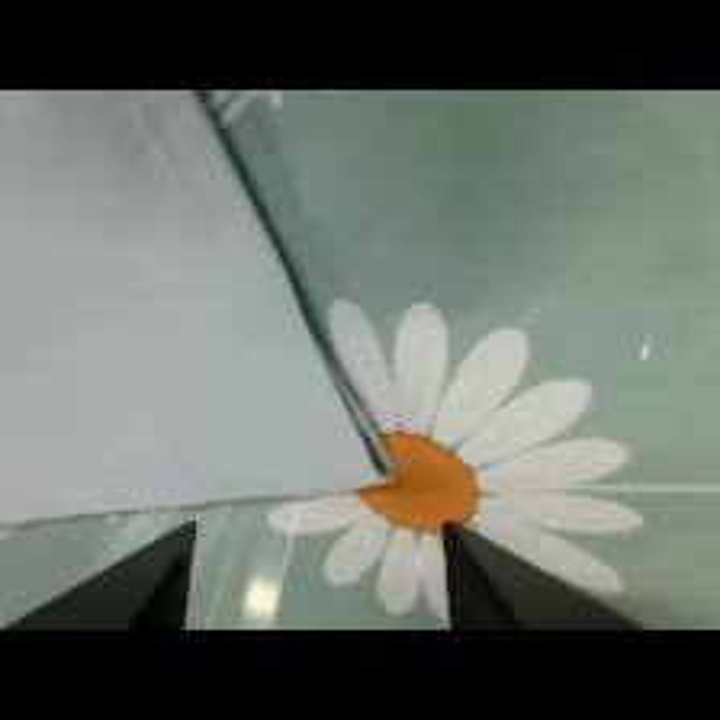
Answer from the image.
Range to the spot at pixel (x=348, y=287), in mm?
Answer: 193 mm
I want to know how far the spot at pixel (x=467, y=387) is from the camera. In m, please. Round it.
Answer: 0.19 m
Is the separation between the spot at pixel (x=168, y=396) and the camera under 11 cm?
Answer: no
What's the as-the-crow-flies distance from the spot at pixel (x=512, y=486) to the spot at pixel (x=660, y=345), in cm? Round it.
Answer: 6 cm
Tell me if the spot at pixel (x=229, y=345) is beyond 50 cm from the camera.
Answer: no
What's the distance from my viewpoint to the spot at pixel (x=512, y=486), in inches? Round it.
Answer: 8 in
